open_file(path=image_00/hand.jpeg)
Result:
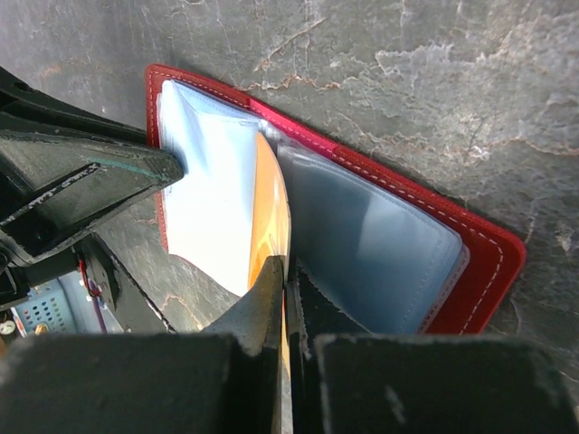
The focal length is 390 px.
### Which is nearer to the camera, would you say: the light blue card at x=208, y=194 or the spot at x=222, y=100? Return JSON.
{"value": "spot at x=222, y=100"}

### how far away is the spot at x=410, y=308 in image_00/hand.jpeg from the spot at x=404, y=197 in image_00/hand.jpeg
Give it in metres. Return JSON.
{"value_m": 0.031}

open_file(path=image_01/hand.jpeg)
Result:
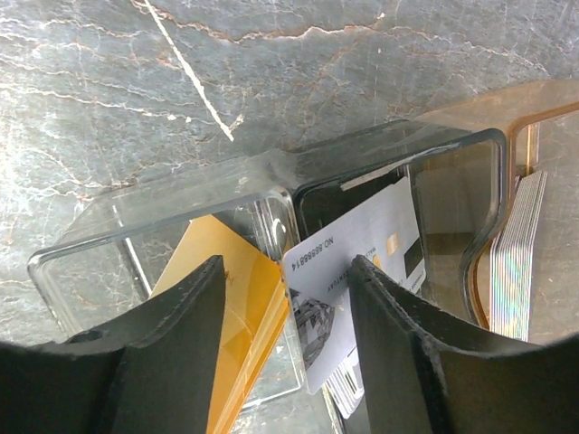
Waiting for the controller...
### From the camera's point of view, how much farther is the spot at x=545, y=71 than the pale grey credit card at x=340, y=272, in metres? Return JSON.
{"value_m": 0.062}

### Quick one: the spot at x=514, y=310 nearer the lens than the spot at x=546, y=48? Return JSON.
{"value": true}

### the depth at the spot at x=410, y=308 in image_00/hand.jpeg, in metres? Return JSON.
{"value_m": 0.110}

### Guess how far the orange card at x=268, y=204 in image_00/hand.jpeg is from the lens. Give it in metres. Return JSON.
{"value_m": 0.144}

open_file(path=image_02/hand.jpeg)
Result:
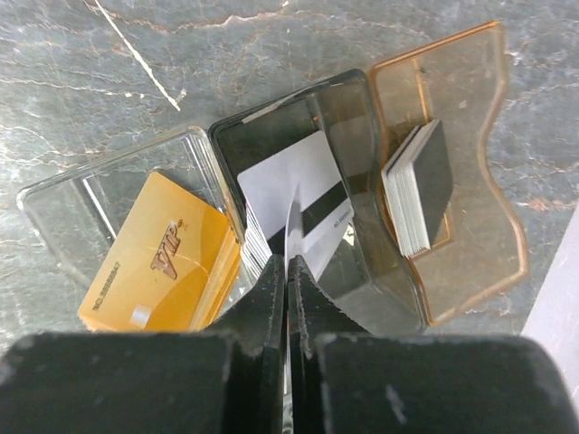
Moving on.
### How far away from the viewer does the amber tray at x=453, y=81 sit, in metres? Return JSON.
{"value_m": 0.273}

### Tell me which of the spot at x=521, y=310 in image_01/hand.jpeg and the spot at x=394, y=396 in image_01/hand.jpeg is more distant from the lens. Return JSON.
{"value": "spot at x=521, y=310 in image_01/hand.jpeg"}

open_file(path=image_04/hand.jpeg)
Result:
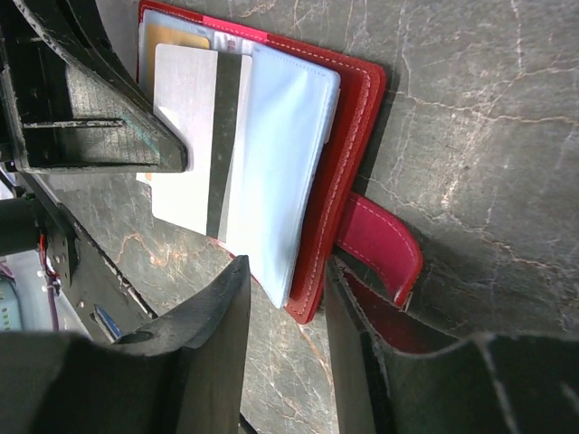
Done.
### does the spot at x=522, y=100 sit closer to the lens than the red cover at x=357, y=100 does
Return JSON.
{"value": true}

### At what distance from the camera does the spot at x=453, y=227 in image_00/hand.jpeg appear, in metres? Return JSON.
{"value_m": 0.098}

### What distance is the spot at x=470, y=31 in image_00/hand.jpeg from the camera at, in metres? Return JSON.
{"value_m": 0.082}

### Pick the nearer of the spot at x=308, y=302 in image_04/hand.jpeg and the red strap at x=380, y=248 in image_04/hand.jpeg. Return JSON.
{"value": "red strap at x=380, y=248 in image_04/hand.jpeg"}

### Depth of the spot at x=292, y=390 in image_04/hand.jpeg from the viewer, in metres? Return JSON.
{"value_m": 0.187}

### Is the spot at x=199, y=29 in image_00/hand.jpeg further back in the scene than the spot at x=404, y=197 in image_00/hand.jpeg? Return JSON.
{"value": true}

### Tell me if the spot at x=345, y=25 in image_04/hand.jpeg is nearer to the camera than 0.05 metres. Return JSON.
{"value": false}

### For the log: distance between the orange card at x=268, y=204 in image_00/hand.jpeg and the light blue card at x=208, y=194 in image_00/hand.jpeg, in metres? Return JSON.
{"value_m": 0.046}

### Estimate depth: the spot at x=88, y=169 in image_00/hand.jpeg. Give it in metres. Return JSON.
{"value_m": 0.172}

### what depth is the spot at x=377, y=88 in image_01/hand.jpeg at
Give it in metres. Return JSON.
{"value_m": 0.186}

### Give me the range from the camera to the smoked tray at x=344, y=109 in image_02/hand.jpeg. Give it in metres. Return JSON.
{"value_m": 0.242}

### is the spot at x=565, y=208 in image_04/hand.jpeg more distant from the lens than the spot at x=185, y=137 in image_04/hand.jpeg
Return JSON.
{"value": false}

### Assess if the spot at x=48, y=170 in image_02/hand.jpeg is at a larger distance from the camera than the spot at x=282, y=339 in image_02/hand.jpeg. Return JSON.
{"value": true}

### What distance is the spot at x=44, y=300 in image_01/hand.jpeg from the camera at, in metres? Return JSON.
{"value_m": 0.183}

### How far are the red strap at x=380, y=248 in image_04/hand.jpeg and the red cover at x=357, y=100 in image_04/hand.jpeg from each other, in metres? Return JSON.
{"value_m": 0.049}

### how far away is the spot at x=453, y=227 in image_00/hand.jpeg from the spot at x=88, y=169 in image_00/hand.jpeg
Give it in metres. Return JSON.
{"value_m": 0.151}

